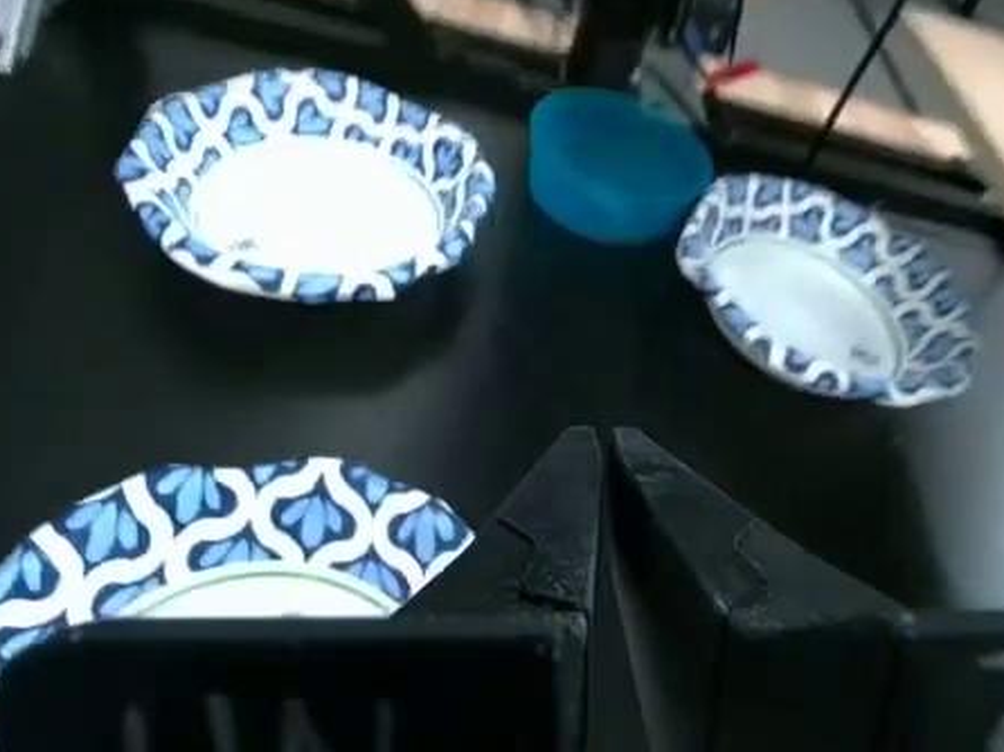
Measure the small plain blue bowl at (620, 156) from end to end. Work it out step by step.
Real size ≈ 11.2 cm
Edges: (531, 123), (688, 212)
Size in the image = √((688 - 531)² + (212 - 123)²) = 180 px
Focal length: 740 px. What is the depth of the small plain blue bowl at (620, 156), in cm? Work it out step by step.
Depth = focal length · real size / size in the image = 740 · 11.2 / 180 = 46.0 cm
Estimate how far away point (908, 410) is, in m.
0.413
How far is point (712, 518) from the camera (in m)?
0.076
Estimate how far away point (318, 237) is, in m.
0.387
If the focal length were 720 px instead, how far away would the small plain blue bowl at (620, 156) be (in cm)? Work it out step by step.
Depth = focal length · real size / size in the image = 720 · 11.2 / 180 = 44.8 cm
